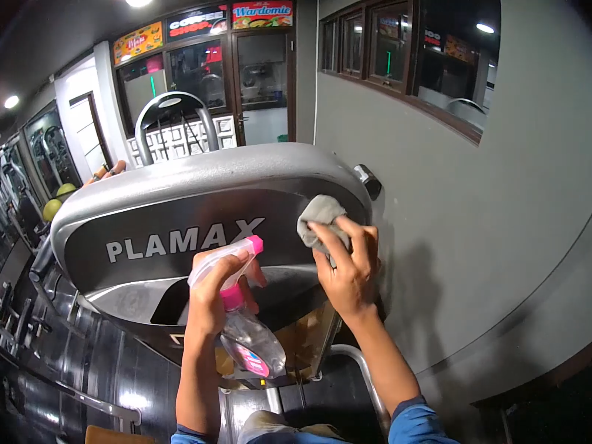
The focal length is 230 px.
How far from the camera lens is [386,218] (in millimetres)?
1099

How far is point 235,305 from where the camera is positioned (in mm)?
232

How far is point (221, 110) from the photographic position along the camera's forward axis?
2.80m

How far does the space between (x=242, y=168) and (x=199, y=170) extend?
53mm

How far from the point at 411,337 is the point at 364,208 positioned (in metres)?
0.82

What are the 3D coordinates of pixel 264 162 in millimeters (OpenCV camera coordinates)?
(-38, -71, 264)

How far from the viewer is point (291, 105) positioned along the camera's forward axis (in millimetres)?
2238

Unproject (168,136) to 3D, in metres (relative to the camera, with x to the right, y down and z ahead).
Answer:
(-1.541, -1.031, 2.285)

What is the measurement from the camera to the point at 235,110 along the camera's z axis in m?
2.22

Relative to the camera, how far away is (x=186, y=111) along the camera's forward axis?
4.819 feet

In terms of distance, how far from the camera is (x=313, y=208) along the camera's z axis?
27.1 cm

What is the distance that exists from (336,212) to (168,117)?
5.533ft

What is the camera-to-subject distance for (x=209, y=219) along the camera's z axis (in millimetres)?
288

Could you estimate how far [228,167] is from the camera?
256mm

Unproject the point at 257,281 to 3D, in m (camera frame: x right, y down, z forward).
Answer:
(-0.042, 0.066, 0.243)
